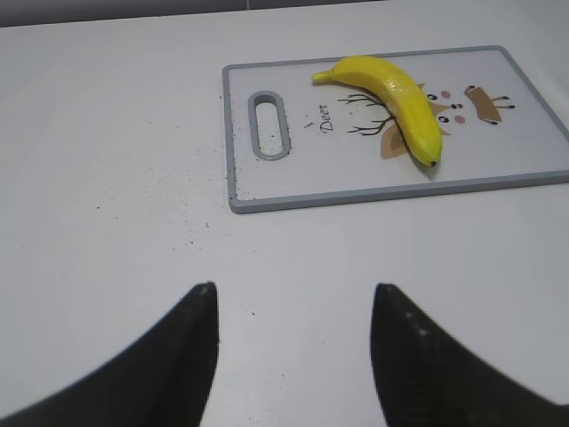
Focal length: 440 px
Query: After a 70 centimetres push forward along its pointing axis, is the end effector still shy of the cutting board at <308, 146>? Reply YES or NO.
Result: NO.
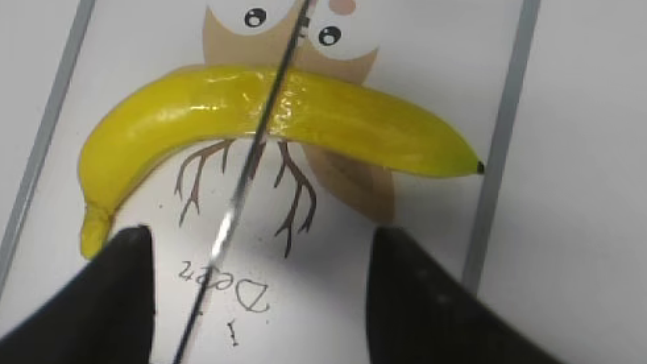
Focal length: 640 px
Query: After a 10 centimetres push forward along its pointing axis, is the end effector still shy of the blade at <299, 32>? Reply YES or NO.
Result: YES.
